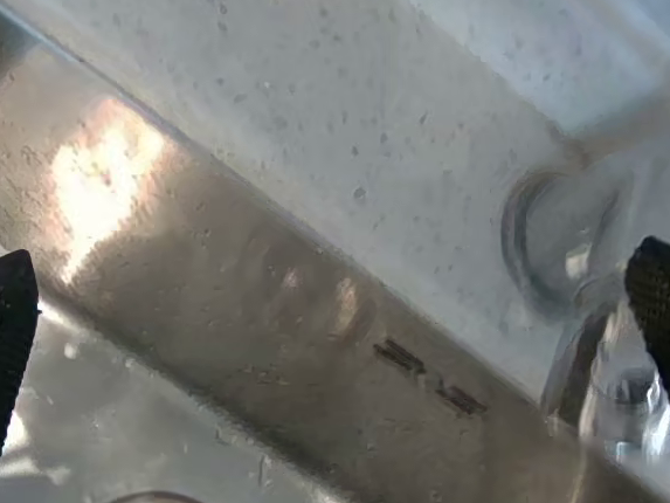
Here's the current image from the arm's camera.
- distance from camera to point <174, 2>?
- approximately 23.4 centimeters
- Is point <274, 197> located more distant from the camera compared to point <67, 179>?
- no
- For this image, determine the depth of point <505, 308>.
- approximately 26.2 centimeters
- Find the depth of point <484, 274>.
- approximately 26.2 centimeters
